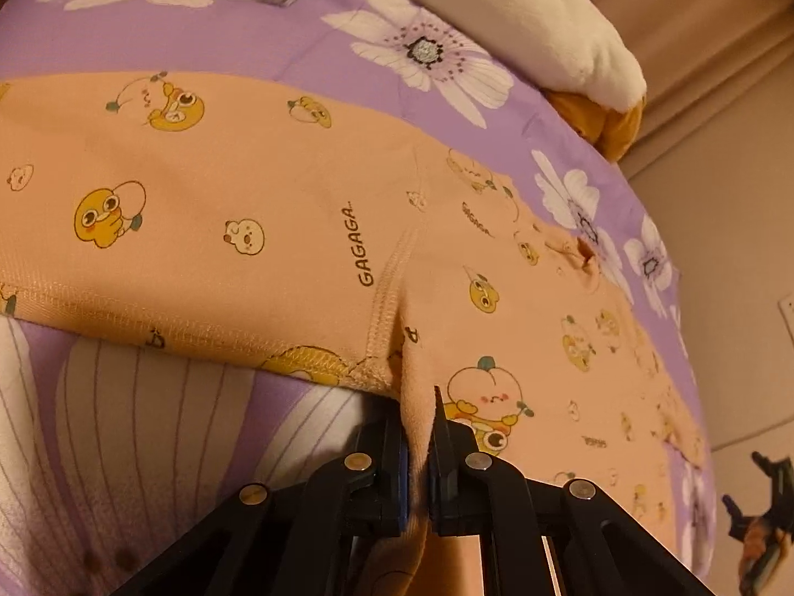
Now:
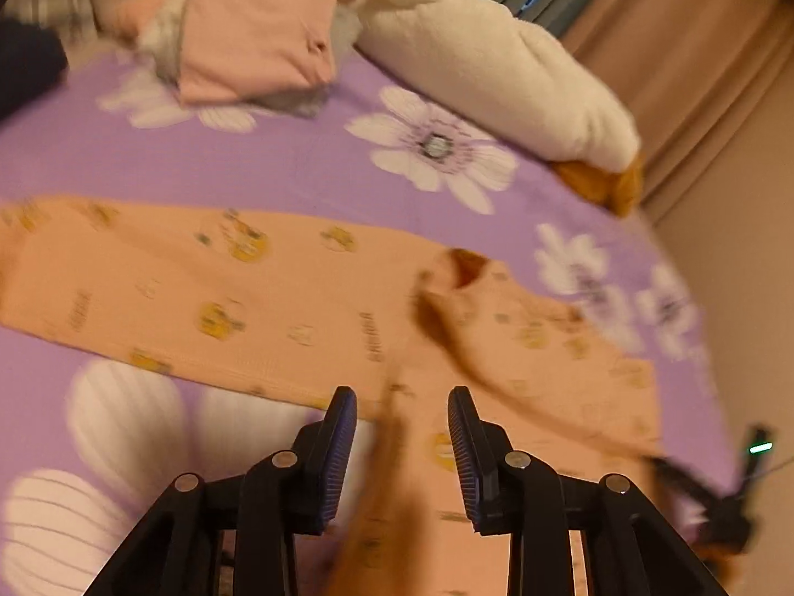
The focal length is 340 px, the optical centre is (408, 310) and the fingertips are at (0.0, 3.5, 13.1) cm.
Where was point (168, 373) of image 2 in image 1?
[12, 313]
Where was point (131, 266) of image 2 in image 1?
[10, 150]
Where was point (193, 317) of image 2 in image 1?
[70, 214]
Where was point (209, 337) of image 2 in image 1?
[87, 244]
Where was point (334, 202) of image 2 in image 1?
[303, 79]
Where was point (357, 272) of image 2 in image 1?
[332, 152]
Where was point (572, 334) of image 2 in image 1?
[586, 272]
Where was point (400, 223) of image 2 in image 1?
[388, 109]
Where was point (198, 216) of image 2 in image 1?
[116, 82]
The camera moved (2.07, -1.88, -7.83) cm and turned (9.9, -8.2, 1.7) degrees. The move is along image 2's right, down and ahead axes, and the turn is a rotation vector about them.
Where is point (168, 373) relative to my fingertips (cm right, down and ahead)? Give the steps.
In image 1: (12, 313)
Lens distortion: too large to triangulate
Depth by eye ≈ 13.4 cm
Right of the camera ≈ -11.8 cm
Down from the camera ≈ 3.1 cm
Offset = (right, down, depth) - fingertips = (-11.8, 3.1, 13.4) - (0.0, 3.5, 13.1) = (-11.8, -0.4, 0.3) cm
Between the fingers? no
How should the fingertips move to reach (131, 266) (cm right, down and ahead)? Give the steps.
In image 1: (10, 150)
Lens distortion: too large to triangulate
Depth by eye ≈ 14.8 cm
Right of the camera ≈ -16.1 cm
Down from the camera ≈ -2.6 cm
Offset = (right, down, depth) - fingertips = (-16.1, -2.6, 14.8) - (0.0, 3.5, 13.1) = (-16.1, -6.1, 1.7) cm
Between the fingers? no
